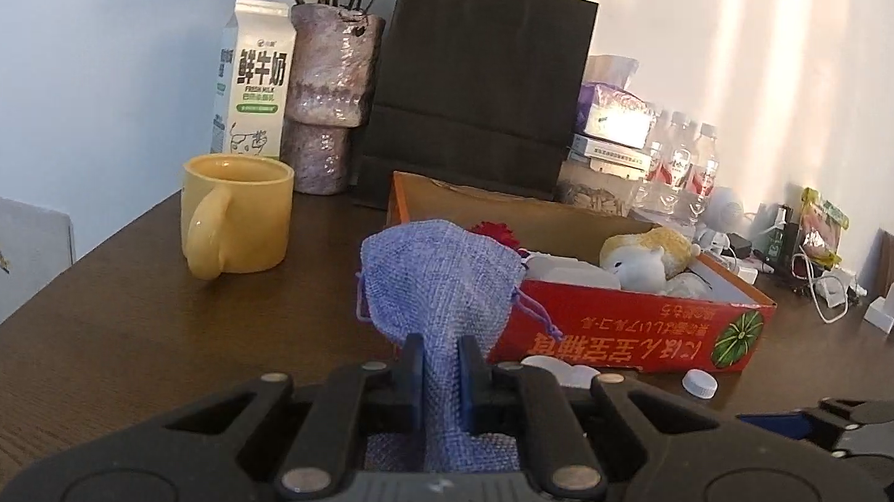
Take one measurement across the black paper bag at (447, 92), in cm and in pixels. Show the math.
True size ~ 25.5 cm
Edge pixels: (377, 78), (574, 118)
Size in the image = sqrt((574 - 377)**2 + (118 - 78)**2) = 201 px
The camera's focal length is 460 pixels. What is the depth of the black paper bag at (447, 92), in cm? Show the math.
Depth = focal length * true size / size in the image = 460 * 25.5 / 201 = 58.4 cm
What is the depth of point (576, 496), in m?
0.055
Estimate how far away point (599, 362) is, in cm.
31.1
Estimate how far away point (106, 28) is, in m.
0.562
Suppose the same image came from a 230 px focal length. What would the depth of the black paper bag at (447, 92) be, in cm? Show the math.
Depth = focal length * true size / size in the image = 230 * 25.5 / 201 = 29.2 cm
